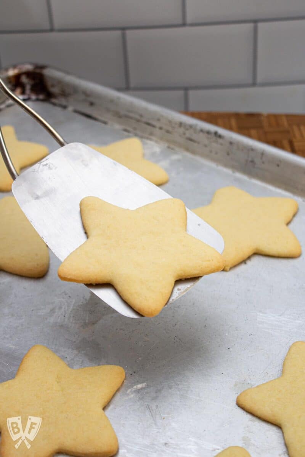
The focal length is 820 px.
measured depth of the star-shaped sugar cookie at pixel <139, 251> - 16 in
